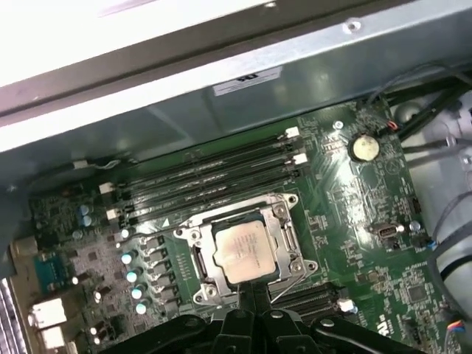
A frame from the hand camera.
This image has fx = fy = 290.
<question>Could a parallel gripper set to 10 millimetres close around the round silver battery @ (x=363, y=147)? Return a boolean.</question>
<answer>False</answer>
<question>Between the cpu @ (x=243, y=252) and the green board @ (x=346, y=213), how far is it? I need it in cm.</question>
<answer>Close to 8.8 centimetres.</answer>
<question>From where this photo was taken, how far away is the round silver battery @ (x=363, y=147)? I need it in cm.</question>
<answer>22.7 centimetres.</answer>
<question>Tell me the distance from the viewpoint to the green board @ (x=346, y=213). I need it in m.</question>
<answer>The depth is 0.233 metres.</answer>
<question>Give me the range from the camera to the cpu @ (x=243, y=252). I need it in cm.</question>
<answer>I'd estimate 22.6 centimetres.</answer>
